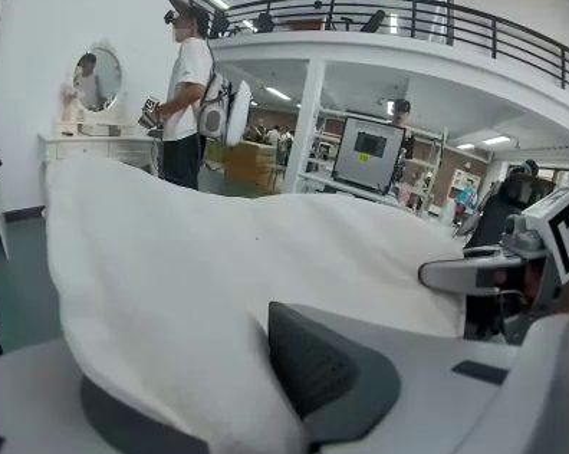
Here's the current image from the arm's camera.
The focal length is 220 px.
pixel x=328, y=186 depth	152 cm.
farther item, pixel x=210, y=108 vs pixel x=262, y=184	Pixel x=262, y=184.
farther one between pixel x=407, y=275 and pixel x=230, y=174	Pixel x=230, y=174.
